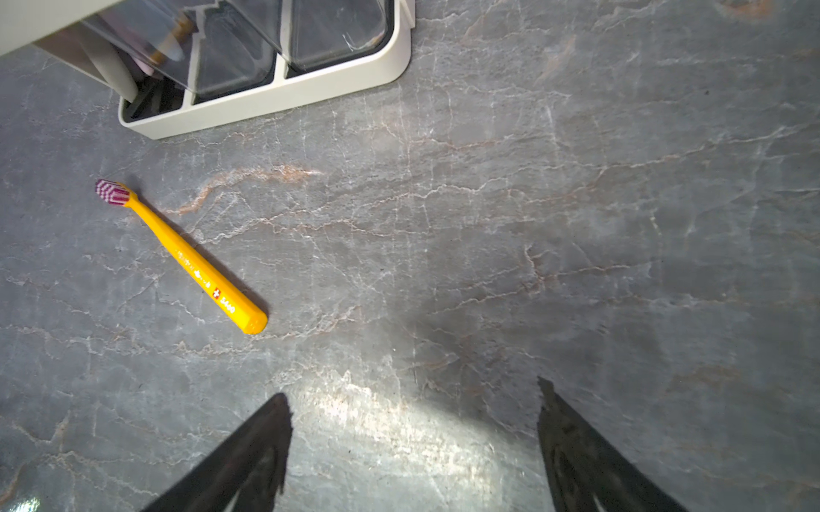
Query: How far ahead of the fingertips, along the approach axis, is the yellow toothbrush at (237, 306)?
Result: 3.0 in.
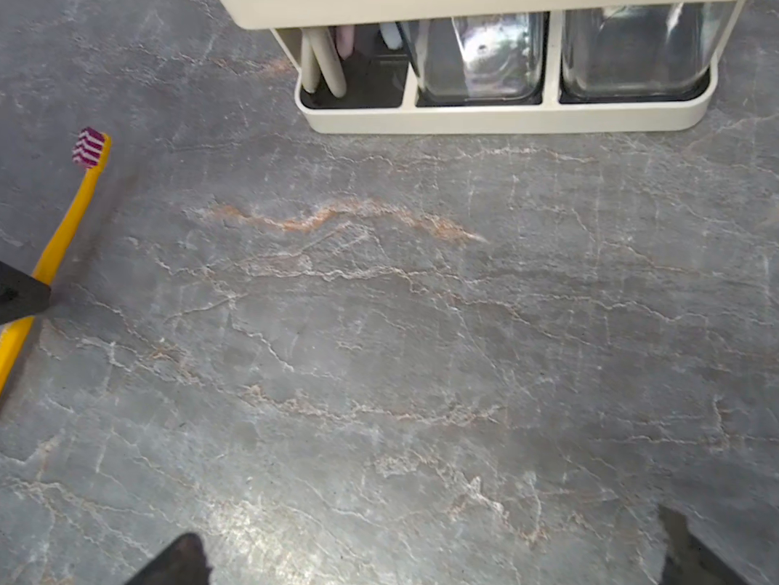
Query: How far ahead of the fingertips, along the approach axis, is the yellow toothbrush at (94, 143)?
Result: 10.6 in.
